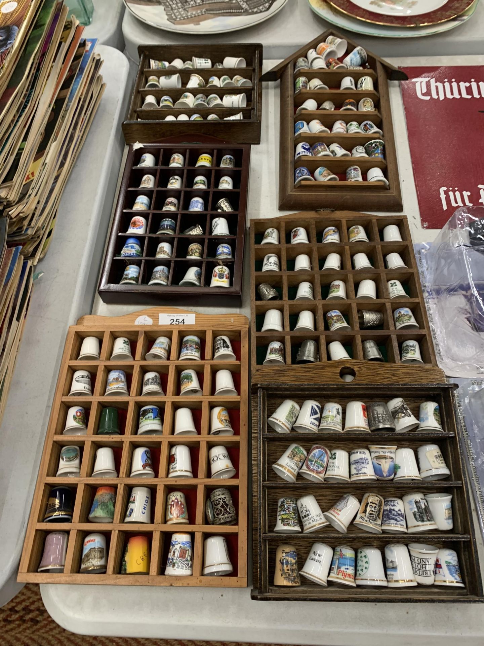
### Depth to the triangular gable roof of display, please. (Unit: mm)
775 mm

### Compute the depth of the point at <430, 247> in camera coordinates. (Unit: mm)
656 mm

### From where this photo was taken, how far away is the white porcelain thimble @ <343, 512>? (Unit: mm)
490 mm

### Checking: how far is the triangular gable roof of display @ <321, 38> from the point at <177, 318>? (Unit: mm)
413 mm

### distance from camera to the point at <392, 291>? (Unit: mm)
605 mm

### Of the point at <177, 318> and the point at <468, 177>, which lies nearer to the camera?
the point at <177, 318>

